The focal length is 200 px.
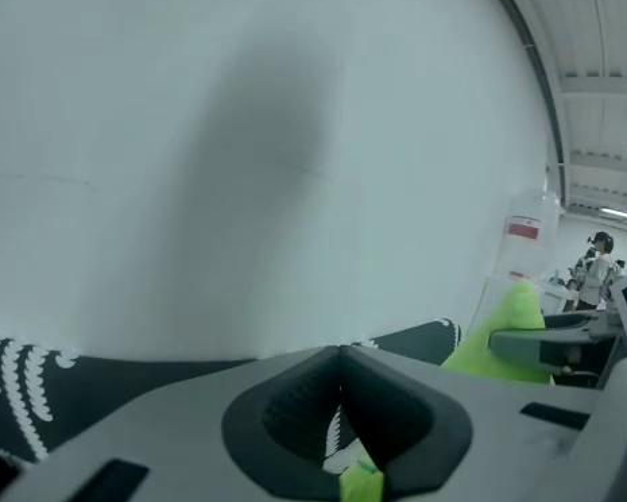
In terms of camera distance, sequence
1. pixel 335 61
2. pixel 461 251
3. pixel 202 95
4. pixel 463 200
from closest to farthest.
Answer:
1. pixel 202 95
2. pixel 335 61
3. pixel 463 200
4. pixel 461 251

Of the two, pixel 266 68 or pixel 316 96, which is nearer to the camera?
pixel 266 68

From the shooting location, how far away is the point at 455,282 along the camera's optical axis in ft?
2.272

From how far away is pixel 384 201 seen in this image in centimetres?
43.7

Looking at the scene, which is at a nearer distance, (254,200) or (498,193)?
(254,200)

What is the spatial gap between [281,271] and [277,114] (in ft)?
0.899

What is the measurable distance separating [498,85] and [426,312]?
108.4 centimetres

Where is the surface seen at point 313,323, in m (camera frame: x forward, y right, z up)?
(0.437, -0.002, -0.159)

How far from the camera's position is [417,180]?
1.521 feet

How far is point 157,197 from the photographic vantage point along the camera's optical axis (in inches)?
10.30

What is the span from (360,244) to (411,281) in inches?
9.55

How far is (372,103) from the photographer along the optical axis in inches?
14.07

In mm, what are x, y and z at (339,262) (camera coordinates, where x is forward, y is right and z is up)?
(425, 53, -24)

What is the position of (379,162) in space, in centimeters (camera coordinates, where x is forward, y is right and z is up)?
(40.3, 14.0, 19.2)

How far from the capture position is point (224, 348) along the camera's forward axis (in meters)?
0.362

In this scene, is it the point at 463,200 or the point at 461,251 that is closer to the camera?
the point at 463,200

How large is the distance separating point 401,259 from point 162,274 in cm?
52.0

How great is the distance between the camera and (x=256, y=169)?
31.2cm

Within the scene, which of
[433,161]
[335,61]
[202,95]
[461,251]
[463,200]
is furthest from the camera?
[461,251]

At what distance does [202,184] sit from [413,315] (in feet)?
2.173

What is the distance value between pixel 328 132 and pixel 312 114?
0.147 feet

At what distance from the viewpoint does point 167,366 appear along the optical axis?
12.18 inches

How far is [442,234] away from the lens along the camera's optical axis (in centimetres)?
57.1
